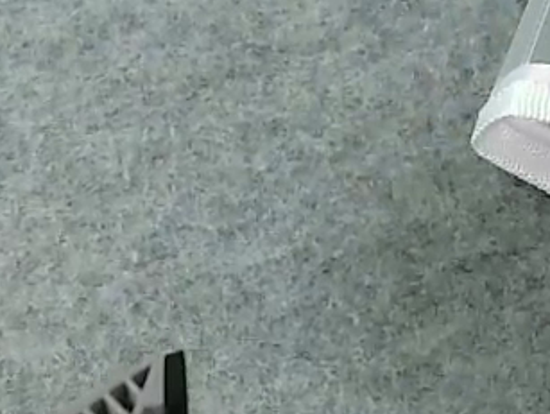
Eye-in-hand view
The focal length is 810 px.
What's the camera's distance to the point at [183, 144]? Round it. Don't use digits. Ten inches.
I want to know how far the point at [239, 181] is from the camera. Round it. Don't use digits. Ten inches.
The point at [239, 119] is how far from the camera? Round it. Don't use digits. Ten inches.
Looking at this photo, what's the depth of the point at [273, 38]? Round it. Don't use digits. Eleven inches.
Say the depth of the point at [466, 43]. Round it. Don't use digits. Ten inches.
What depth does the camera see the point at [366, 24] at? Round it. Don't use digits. Eleven inches.
